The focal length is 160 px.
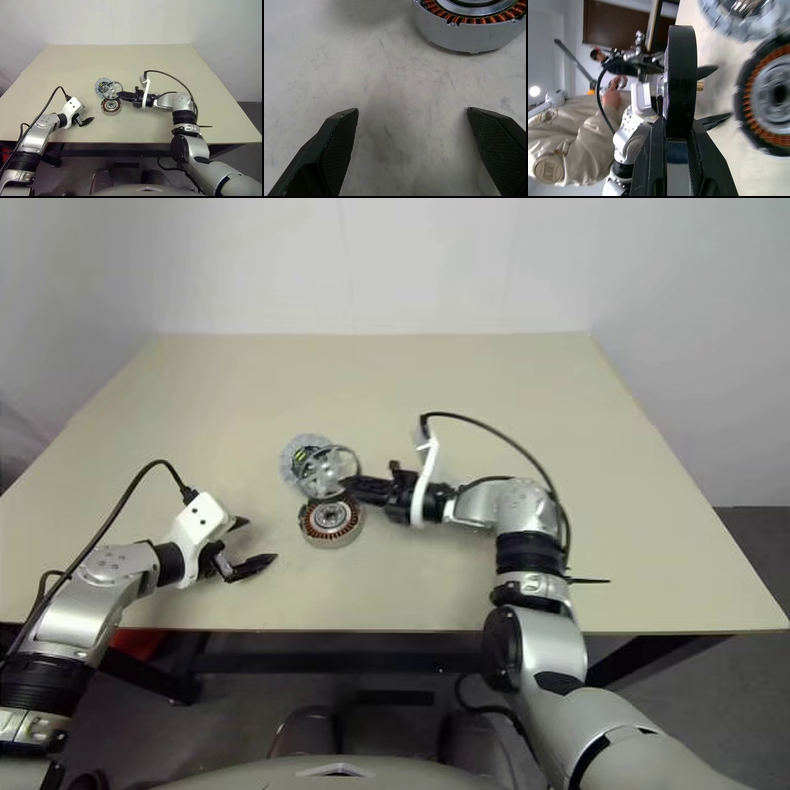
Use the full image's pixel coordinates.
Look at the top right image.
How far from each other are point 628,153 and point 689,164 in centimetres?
22.1

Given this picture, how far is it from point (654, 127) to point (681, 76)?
1.22 inches

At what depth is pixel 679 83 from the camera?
0.238 feet

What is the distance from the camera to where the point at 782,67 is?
12.2 cm

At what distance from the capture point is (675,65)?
74mm

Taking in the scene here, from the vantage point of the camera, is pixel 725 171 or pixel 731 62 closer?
pixel 725 171

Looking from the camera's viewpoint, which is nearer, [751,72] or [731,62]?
[751,72]

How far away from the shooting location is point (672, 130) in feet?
0.268

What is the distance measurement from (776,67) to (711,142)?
0.320 ft

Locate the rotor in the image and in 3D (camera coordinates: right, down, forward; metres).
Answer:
[680, 78], at (0.011, -0.008, 0.073)

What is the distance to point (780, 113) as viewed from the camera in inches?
4.81

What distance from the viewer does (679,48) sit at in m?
0.077

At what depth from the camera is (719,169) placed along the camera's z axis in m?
0.063

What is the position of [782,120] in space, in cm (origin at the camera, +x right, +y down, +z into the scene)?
(9.4, 1.8, 12.0)

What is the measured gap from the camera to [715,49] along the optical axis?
271 millimetres

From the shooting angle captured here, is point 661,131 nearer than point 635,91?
Yes

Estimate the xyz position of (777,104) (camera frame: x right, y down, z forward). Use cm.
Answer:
(9.4, 0.6, 12.5)

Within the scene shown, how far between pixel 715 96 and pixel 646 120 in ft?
0.375
